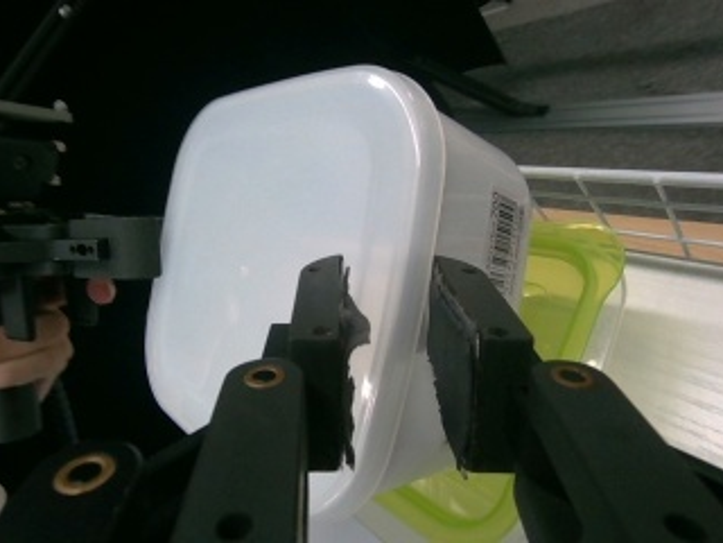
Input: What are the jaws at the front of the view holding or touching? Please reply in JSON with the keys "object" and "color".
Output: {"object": "plastic container", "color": "white"}
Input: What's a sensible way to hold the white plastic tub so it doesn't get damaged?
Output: Grip it gently but firmly near the rim and keep it steady, since squeezing too hard could bend the thin plastic.
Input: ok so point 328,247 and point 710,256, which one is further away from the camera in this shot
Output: Point 710,256
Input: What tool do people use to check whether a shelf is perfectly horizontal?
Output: A spirit level
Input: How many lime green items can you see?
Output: Just one
